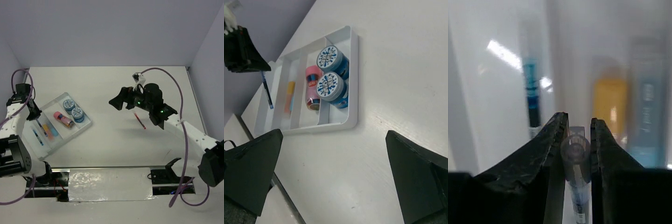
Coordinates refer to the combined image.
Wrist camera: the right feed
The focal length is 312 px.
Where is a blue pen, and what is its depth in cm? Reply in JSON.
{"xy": [575, 155], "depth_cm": 11.9}
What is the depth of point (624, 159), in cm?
9.1
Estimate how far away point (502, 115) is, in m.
0.252
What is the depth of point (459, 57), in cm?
23.4
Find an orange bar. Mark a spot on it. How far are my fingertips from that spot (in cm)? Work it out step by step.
Where the fingertips would meet: at (579, 123), depth ≈ 14.9 cm
Orange bar: at (609, 103), depth ≈ 22.6 cm
Ahead = object depth − fingertip depth = 22.6 − 14.9 = 7.7 cm
Right of the fingertips ≈ 1.9 cm
Down from the fingertips ≈ -0.6 cm
Total distance = √(ahead² + right² + down²) = √(7.7² + 1.9² + (-0.6)²) = 8.0 cm
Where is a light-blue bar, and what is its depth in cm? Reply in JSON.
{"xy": [647, 103], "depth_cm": 22.7}
